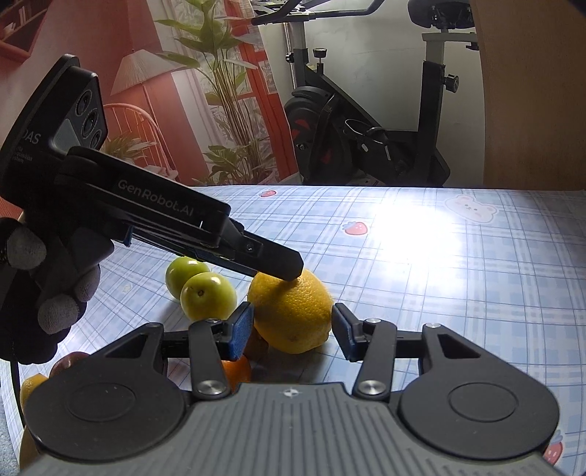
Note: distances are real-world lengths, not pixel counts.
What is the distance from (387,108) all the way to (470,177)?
1.524 feet

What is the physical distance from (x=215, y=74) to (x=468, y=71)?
912 millimetres

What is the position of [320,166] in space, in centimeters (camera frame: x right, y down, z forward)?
(13.3, -34.5, 119.4)

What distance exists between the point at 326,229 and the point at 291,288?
0.540 ft

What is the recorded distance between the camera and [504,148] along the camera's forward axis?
30.2 cm

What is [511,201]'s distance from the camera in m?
0.24

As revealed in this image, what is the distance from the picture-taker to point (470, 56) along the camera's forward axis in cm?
62.3

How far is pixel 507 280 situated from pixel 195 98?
1.00m

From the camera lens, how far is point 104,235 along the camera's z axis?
0.339 ft

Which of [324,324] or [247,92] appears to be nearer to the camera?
[324,324]

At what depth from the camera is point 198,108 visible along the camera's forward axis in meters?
0.85

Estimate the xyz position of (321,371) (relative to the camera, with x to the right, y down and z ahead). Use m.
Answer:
(0.020, 0.086, 0.169)

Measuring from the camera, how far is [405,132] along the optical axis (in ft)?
2.54

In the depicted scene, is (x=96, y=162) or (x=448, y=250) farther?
(x=448, y=250)

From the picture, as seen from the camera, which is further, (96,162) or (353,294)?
(353,294)

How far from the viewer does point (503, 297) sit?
16.0 cm

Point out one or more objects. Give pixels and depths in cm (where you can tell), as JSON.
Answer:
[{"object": "small orange fruit", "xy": [236, 369], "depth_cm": 15.0}, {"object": "blue plaid tablecloth", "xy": [439, 274], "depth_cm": 20.2}, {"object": "exercise bike", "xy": [366, 139], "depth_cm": 68.9}, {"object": "red apple", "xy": [67, 362]}, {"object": "yellow lemon", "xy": [293, 315], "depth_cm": 13.7}]

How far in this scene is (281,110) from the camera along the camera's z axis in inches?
40.37
